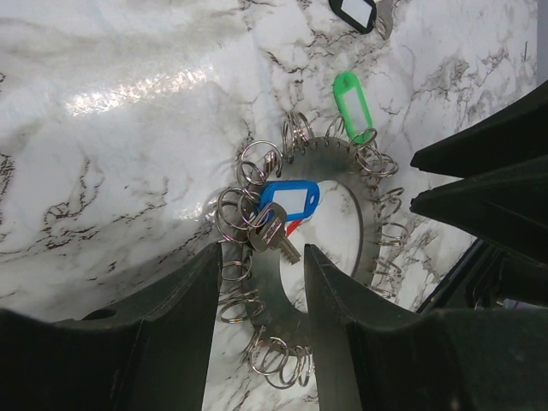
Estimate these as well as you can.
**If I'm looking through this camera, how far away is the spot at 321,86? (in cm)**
20.9

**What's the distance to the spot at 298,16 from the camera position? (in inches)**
7.5

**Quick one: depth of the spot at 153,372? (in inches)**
2.5

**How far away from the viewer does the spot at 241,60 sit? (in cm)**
16.8

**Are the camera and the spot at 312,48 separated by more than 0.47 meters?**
no

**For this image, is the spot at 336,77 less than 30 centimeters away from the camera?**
yes

